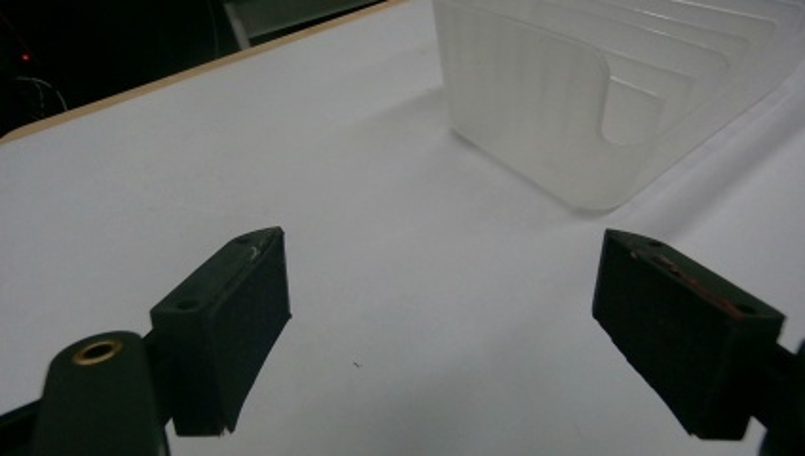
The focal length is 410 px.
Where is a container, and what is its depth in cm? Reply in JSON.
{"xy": [542, 105], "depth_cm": 20.9}
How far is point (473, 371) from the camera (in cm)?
17.6
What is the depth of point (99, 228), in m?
0.26
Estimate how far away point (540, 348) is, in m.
0.18
